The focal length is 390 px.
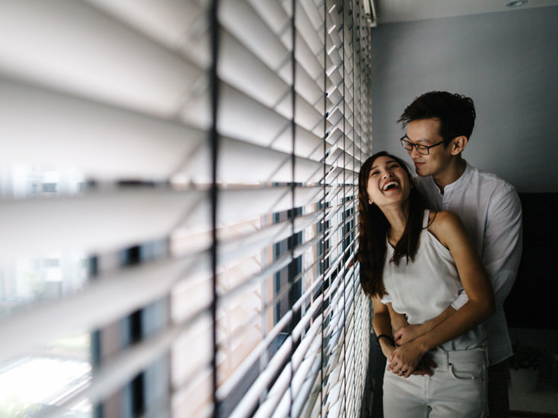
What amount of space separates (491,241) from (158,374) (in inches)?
61.5

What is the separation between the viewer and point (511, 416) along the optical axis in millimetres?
2146

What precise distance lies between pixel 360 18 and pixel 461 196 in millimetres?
990

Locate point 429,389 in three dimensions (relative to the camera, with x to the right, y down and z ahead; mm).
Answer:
(568, 686, 1475)

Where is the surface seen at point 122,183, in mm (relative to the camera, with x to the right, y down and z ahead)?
(-152, -25, 373)

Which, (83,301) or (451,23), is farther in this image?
(451,23)

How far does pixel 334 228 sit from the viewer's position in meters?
1.18

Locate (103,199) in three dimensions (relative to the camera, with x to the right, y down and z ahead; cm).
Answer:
(-11, -1, 24)

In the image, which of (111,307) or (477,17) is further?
(477,17)

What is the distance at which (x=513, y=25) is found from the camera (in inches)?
114

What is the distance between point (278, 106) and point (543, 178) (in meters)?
2.99

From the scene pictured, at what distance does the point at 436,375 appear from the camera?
146 centimetres

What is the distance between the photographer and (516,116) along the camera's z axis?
290cm

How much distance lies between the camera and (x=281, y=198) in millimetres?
600

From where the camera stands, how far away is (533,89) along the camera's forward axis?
2873 millimetres

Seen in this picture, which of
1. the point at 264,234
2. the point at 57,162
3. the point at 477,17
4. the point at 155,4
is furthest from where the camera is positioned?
the point at 477,17

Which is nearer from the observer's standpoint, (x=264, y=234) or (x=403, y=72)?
(x=264, y=234)

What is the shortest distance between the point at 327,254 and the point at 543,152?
265cm

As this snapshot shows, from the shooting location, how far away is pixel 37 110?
204mm

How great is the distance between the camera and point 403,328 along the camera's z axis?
1496 mm

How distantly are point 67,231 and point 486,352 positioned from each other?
166 centimetres

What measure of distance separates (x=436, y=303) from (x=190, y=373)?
130cm

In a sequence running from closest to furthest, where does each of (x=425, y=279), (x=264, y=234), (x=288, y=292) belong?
(x=264, y=234), (x=288, y=292), (x=425, y=279)
